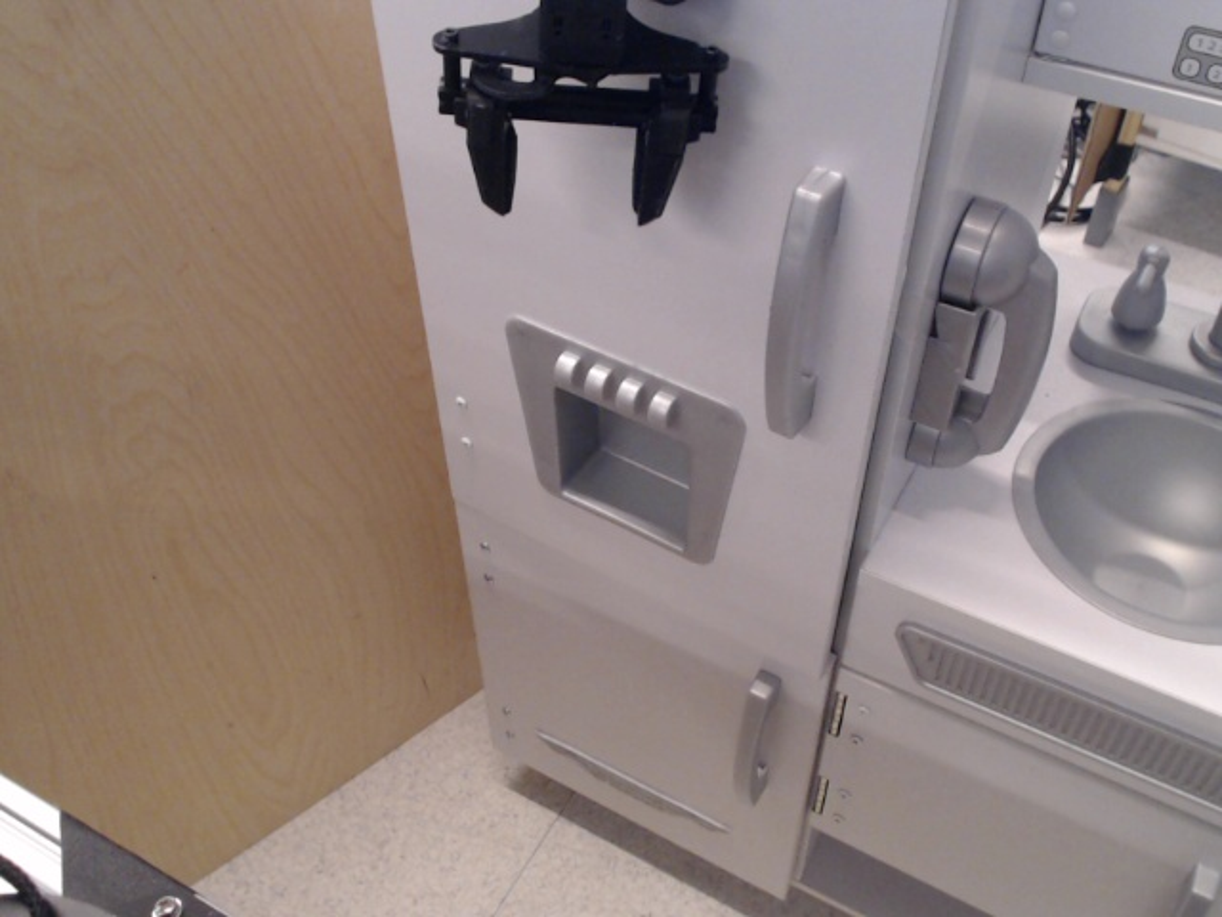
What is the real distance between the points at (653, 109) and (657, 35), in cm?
2.7
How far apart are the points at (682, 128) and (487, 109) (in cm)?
7.0
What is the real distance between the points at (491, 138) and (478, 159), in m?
0.011
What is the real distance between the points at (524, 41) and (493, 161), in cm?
4.4
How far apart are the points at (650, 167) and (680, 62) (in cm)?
3.9
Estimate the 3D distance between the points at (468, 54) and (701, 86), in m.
0.083
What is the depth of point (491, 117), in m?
0.414
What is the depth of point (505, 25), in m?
0.415
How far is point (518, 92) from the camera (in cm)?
42.0
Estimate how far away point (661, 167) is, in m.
0.428
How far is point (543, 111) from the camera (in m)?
0.422
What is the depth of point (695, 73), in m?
0.407
